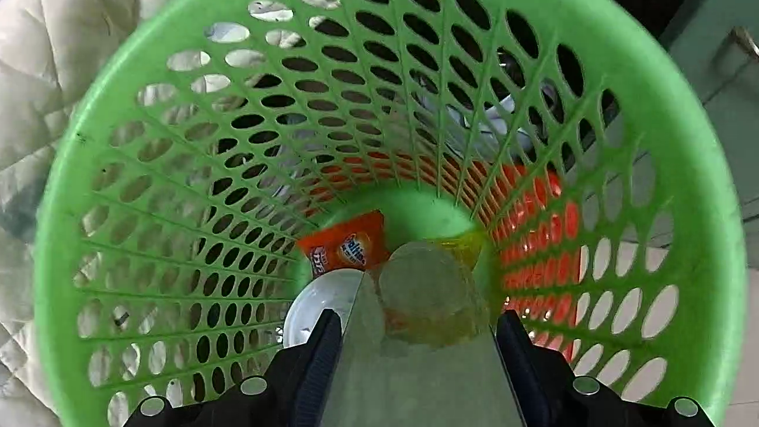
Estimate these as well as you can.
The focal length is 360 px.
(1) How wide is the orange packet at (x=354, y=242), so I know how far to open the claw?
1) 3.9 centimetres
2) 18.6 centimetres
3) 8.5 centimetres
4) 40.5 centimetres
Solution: 1
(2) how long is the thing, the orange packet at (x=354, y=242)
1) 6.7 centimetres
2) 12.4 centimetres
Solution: 1
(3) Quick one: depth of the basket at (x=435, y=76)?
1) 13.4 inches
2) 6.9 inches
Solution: 2
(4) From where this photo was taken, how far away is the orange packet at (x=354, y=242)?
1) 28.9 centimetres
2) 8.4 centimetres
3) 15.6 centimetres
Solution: 1
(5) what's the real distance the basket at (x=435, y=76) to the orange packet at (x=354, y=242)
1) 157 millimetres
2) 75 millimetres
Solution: 1
